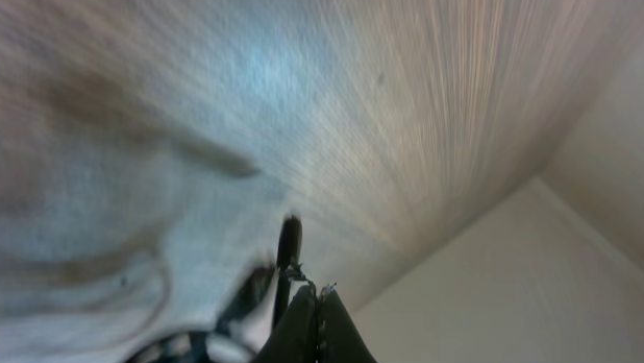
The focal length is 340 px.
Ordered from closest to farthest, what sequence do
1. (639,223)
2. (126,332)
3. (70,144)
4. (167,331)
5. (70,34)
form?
(70,34)
(70,144)
(126,332)
(167,331)
(639,223)

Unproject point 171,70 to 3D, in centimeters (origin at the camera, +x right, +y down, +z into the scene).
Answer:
(-4.7, -3.5, 10.5)

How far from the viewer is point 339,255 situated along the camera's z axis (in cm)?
37.8

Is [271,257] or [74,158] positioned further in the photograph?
[271,257]

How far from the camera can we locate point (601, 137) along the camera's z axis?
0.59 meters

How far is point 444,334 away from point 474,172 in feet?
1.95

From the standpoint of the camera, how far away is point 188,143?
131 mm

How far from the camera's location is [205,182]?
0.506 feet

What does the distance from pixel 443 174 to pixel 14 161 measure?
1.158 ft

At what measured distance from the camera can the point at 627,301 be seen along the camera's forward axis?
76.5cm

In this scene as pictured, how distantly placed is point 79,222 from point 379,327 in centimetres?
91.7

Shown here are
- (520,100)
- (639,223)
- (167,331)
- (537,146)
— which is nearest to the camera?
(167,331)

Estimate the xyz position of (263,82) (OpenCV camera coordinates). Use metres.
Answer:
(-0.023, -0.038, 0.129)

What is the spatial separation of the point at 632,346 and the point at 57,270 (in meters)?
1.05

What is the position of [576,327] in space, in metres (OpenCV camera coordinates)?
(0.598, 0.341, 0.783)

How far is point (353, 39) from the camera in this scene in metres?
0.14

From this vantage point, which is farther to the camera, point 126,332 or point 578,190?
point 578,190

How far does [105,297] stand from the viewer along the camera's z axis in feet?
0.59

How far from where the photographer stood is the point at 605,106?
0.54 meters

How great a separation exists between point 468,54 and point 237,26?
0.15m

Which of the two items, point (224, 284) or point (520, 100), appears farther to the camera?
point (520, 100)

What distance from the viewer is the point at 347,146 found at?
204 mm

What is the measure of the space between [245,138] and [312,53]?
45mm
